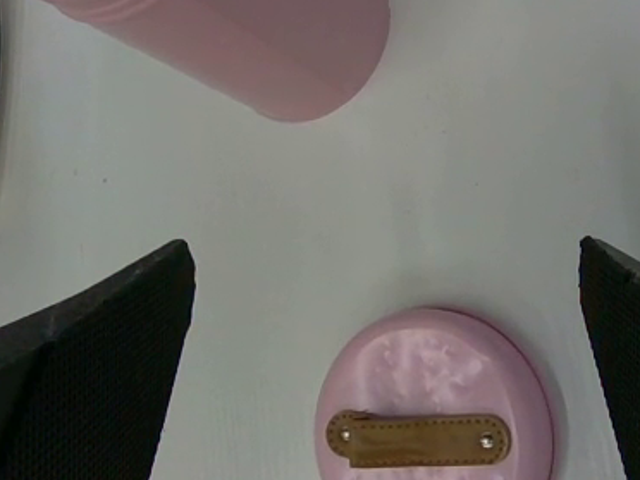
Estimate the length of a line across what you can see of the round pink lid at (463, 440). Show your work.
Actual size: about 10.3 cm
Edge pixels: (315, 440), (553, 440)
Size in the image = 553 - 315 = 238 px
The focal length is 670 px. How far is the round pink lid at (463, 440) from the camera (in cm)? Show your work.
Distance from the camera = focal length * actual size / size in the image = 670 * 10.3 / 238 = 29.0 cm
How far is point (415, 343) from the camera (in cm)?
29.1
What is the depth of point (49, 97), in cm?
47.5
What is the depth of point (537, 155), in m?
0.312
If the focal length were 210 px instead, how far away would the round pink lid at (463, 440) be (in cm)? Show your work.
Distance from the camera = focal length * actual size / size in the image = 210 * 10.3 / 238 = 9.1 cm
